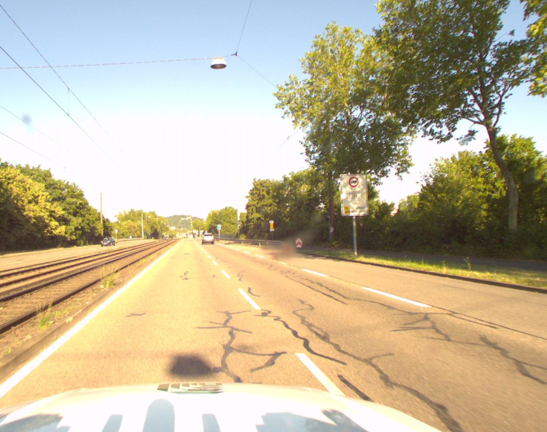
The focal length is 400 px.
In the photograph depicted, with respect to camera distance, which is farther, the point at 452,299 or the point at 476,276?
the point at 476,276

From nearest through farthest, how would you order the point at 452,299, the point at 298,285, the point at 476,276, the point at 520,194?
the point at 452,299 < the point at 298,285 < the point at 476,276 < the point at 520,194

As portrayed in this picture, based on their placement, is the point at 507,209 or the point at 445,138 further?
the point at 445,138

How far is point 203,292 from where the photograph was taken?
33.6 ft

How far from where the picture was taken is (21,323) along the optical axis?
6.29 meters

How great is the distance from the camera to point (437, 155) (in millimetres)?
36780

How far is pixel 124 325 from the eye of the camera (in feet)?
20.7

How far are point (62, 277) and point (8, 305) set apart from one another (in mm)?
4782

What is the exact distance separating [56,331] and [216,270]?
36.3 ft

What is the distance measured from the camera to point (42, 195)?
54.0 m

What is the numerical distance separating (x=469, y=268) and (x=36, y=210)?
50942 mm

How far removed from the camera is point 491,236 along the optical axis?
22464mm

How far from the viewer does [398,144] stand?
3416cm

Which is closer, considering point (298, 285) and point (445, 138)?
point (298, 285)

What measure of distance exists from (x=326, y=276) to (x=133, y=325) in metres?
9.27

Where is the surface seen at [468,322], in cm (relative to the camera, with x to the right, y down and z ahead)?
(306, 175, 738)

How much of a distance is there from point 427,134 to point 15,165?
213ft

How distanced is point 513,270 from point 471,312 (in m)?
8.48

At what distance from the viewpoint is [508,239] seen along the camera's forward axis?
71.3ft

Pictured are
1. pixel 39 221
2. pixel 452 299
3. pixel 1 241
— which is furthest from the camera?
pixel 39 221

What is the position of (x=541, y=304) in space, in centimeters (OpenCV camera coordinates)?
(519, 180, 940)

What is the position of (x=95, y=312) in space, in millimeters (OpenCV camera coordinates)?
(-3516, 1887, 7240)

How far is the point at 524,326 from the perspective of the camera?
7.20 metres
